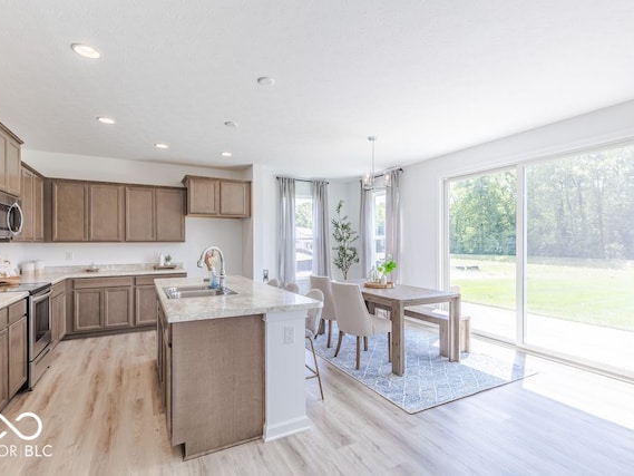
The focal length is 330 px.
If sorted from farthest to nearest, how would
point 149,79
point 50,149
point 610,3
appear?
1. point 50,149
2. point 149,79
3. point 610,3

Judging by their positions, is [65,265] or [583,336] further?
[65,265]

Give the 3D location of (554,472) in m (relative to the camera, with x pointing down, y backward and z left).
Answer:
(1.34, -1.93, -1.35)

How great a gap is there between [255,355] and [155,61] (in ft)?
7.16

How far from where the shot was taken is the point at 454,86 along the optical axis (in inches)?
109

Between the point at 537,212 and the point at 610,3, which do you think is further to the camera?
the point at 537,212

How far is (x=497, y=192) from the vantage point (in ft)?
14.5

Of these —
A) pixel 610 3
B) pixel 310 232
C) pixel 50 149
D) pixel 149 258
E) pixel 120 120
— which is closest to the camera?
pixel 610 3

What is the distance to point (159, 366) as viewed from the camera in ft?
9.75

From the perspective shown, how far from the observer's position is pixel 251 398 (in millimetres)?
2156

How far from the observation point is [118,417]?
2389 mm

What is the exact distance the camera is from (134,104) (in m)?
3.00

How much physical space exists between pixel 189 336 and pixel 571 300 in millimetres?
3936

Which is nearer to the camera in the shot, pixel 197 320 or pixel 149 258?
pixel 197 320

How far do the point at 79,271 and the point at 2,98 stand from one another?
2583 millimetres

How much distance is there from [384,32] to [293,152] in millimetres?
2807

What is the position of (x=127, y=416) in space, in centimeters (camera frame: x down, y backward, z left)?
(134, -241, 143)

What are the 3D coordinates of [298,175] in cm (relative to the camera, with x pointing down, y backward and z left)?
(-121, -631, 38)

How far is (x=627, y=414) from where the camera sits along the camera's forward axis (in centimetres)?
258

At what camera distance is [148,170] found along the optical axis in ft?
17.0

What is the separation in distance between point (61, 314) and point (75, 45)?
329 cm

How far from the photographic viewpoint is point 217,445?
6.75 ft

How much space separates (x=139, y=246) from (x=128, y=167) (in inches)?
49.5
